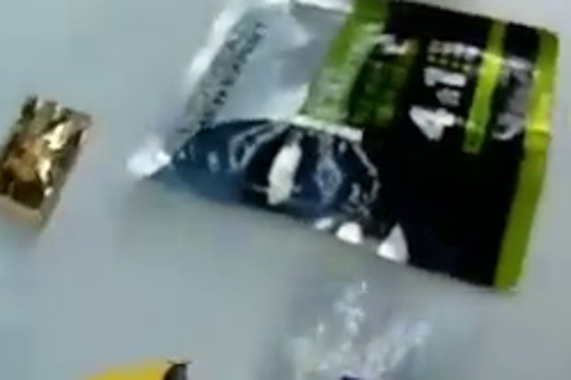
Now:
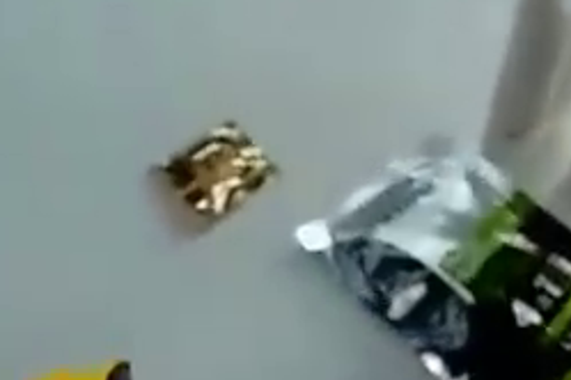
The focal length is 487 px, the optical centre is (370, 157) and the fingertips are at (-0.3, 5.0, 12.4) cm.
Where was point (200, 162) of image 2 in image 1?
[13, 156]
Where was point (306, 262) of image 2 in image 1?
[151, 190]
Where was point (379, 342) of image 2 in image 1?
[278, 238]
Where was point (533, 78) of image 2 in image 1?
out of view
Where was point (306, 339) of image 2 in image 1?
[198, 277]
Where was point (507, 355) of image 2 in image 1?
[436, 183]
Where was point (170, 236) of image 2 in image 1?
[12, 244]
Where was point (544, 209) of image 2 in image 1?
out of view
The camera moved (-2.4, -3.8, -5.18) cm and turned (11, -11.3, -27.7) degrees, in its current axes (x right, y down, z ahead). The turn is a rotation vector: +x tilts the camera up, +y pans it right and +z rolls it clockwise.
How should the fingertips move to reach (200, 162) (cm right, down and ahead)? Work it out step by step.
Same point in image 1: (13, 156)
Lens distortion: too large to triangulate
Depth by eye ≈ 28.8 cm
Right of the camera ≈ -10.5 cm
Down from the camera ≈ 0.3 cm
From the fingertips = (right, down, depth) - fingertips = (-10.5, 0.3, 28.8) - (-0.3, 5.0, 12.4) = (-10.2, -4.7, 16.4) cm
Between the fingers? no
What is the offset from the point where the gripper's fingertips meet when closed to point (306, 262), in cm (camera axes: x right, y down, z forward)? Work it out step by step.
Same point in image 1: (151, 190)
Lens distortion: too large to triangulate
Depth by eye ≈ 24.8 cm
Right of the camera ≈ -3.4 cm
Down from the camera ≈ 5.5 cm
From the fingertips = (right, down, depth) - fingertips = (-3.4, 5.5, 24.8) - (-0.3, 5.0, 12.4) = (-3.1, 0.5, 12.4) cm
Between the fingers? no
